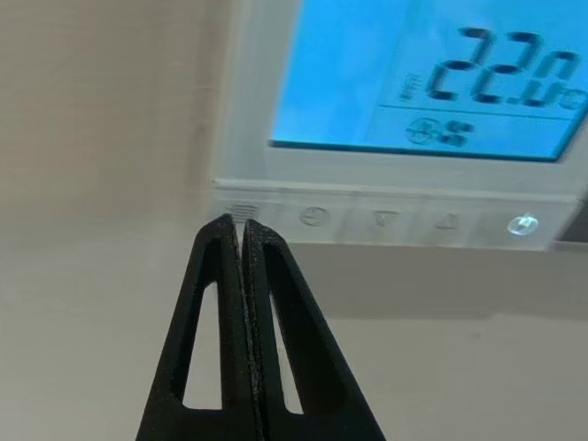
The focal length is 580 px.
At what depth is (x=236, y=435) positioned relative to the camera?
0.251 ft

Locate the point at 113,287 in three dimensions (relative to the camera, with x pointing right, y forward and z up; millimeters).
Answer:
(-49, 150, -18)

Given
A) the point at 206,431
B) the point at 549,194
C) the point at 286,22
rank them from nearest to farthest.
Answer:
the point at 206,431, the point at 286,22, the point at 549,194

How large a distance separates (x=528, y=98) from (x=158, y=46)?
0.236ft

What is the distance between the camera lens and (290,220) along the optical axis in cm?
12.5

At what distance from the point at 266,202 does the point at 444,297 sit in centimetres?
8.1

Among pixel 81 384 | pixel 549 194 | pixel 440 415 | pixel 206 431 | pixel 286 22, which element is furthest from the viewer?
pixel 440 415

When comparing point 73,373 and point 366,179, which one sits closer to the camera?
point 366,179

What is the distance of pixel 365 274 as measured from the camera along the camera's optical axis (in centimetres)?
16.6

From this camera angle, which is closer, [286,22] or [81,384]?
[286,22]

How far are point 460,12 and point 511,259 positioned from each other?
8.7 cm

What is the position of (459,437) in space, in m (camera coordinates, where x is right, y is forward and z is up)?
(0.064, 0.237, -0.086)

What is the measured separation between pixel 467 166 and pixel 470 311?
7.2 cm

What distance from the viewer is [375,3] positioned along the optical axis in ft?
0.34

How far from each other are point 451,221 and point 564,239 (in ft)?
0.11

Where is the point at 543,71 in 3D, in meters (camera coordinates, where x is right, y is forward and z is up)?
(0.045, 0.118, 0.027)

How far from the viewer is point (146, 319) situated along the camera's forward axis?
0.16 metres

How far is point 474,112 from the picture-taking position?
0.395 ft

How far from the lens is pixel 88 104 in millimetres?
116

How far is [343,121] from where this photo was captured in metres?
0.12

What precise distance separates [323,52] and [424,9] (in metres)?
0.02

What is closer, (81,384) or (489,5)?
(489,5)

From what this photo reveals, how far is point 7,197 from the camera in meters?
0.13
